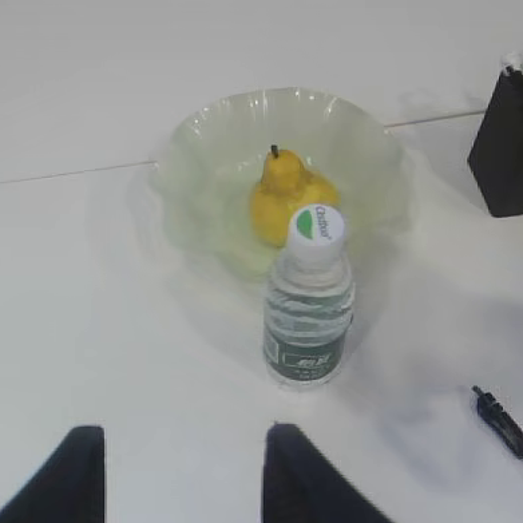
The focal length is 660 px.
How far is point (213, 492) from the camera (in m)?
0.473
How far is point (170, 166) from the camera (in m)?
0.590
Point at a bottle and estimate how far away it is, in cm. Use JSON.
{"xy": [310, 281], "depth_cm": 39.2}
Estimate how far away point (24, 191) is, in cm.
65.5
